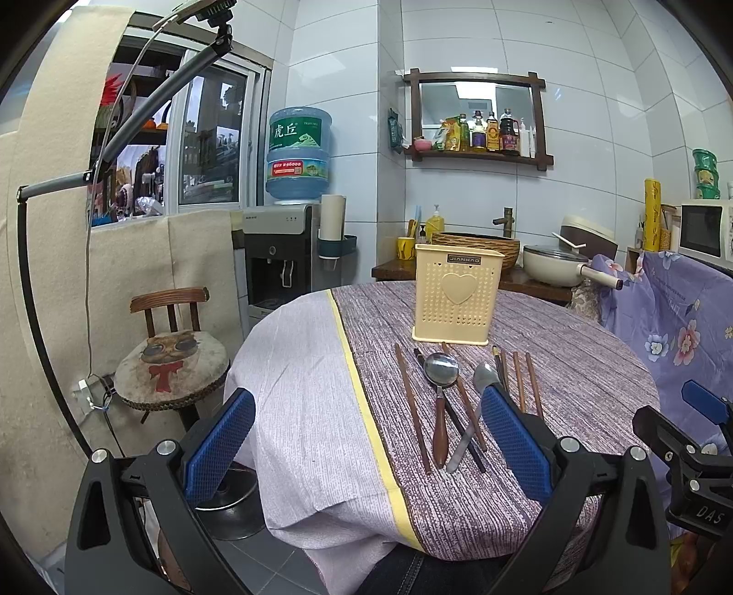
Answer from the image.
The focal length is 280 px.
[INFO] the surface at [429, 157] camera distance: 1.284 m
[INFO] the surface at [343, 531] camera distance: 0.212 m
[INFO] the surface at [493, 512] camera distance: 0.156 m
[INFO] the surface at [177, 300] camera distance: 0.684 m
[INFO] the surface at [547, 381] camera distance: 0.325 m
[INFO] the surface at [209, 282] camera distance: 0.939 m
